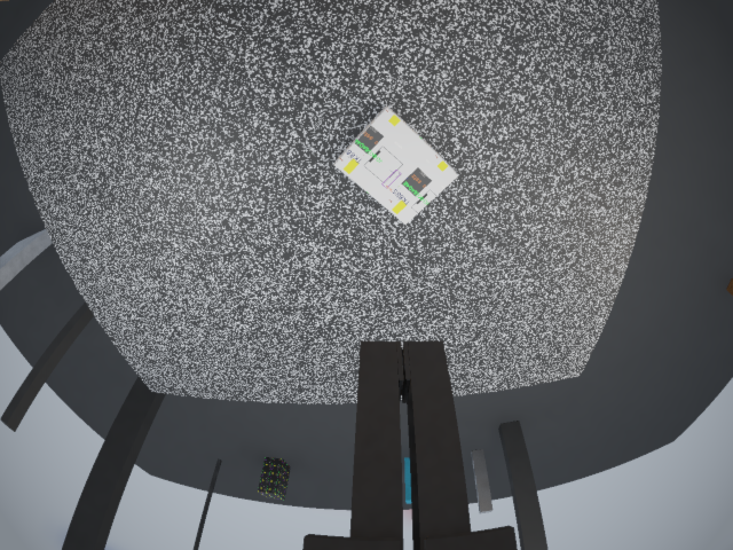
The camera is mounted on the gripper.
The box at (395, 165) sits 293 mm from the camera.
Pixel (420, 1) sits 215 mm from the camera.
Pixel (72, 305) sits 1507 mm from the camera.
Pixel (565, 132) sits 276 mm from the camera.
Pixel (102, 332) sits 1631 mm from the camera.
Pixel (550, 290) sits 398 mm from the camera.
